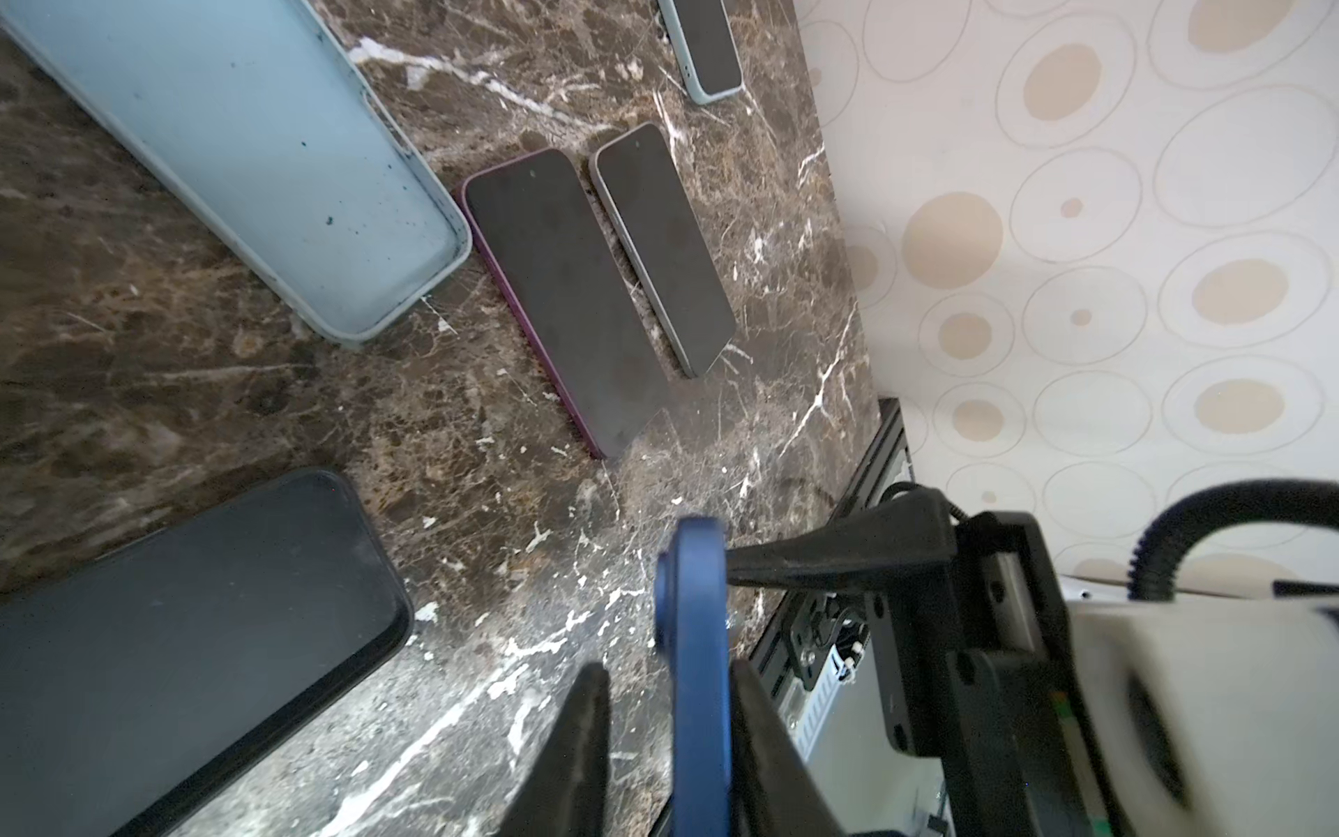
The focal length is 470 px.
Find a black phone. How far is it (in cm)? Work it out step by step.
Position in the image: (182, 637)
Endpoints: (128, 545), (233, 782)
Apparent size = sqrt((233 - 128)^2 + (782 - 545)^2) = 259 px
True size: about 7.5 cm
Depth = focal length * true size / apparent size = 470 * 7.5 / 259 = 13.6 cm
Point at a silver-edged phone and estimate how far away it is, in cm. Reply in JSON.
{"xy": [663, 246], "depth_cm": 30.0}
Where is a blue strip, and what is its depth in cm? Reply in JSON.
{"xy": [692, 616], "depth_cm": 6.8}
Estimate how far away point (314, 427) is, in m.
0.169
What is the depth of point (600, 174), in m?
0.264
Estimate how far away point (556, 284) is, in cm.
23.8
